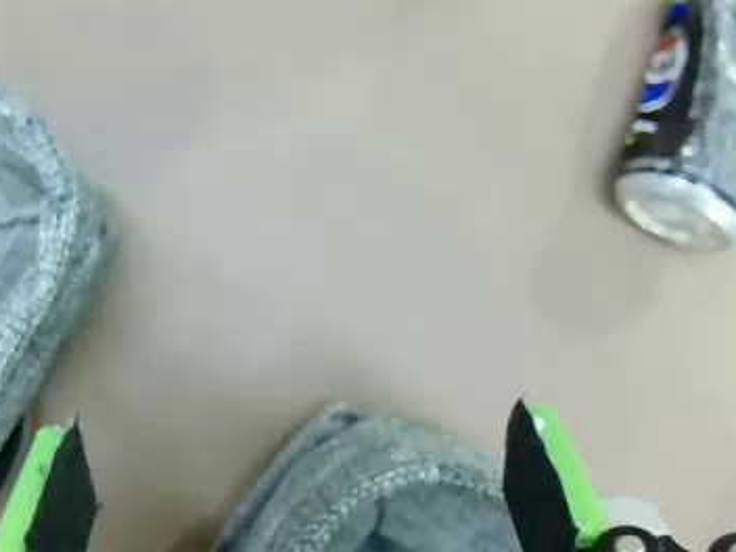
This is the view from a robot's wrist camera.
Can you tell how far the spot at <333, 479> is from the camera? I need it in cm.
18.4 cm

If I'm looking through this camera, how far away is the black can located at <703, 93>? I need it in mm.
253 mm

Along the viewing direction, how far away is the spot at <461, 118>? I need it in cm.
27.3 cm

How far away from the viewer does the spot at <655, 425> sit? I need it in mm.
286 mm

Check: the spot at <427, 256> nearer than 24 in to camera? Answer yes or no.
yes

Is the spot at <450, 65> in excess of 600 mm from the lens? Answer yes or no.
no

